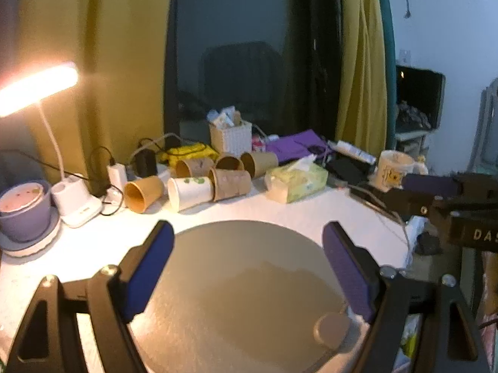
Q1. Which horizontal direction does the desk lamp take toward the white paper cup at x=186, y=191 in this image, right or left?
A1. Right

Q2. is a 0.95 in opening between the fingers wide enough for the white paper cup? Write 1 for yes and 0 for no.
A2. 0

